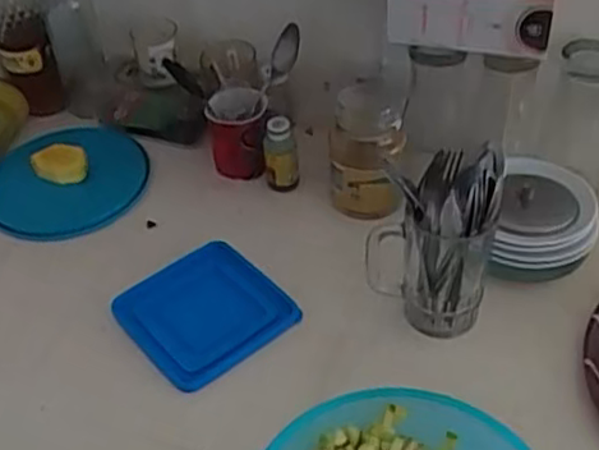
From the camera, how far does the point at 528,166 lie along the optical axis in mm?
828

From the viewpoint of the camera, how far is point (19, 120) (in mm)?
960

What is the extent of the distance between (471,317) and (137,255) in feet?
1.177

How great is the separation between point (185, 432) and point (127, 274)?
8.62 inches

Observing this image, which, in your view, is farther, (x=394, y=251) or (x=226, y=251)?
(x=226, y=251)

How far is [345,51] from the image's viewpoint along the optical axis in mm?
843

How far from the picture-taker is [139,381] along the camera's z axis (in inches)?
28.16

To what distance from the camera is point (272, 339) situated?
729 millimetres

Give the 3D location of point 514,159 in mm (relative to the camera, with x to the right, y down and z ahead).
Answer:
(222, -68, 825)

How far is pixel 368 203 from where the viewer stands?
819 millimetres

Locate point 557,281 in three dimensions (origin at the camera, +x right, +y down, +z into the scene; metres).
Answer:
(0.241, 0.053, 0.748)

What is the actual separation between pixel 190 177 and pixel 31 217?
0.609 feet

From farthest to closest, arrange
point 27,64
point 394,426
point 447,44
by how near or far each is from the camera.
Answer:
point 27,64 > point 447,44 > point 394,426

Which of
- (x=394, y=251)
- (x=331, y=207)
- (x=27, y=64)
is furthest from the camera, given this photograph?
(x=27, y=64)

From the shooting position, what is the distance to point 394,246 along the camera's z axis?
68.6 cm

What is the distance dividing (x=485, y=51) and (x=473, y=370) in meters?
0.298

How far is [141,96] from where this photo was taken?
92.2 cm

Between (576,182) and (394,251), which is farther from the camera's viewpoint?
(576,182)

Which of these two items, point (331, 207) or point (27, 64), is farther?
point (27, 64)

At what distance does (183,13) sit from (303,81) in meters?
0.190

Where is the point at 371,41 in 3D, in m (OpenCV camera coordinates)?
(0.073, -0.187, 0.807)

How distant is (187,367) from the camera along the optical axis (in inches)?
27.65

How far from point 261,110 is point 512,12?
0.273 m
